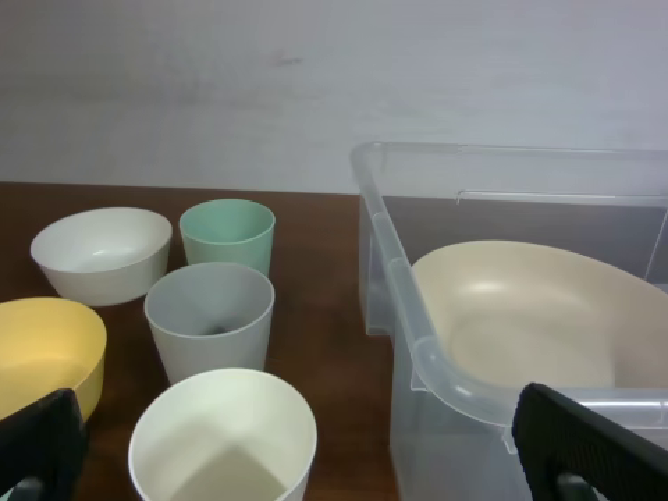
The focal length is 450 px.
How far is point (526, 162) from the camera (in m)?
0.381
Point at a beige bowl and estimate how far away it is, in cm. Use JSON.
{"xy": [546, 319], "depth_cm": 35.7}
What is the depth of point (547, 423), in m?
0.084
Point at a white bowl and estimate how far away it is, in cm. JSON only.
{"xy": [100, 249], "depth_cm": 45.1}
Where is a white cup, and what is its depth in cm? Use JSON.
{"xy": [224, 432], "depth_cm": 23.2}
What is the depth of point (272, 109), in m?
0.583
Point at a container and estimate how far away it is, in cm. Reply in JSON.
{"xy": [642, 209], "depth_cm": 39.9}
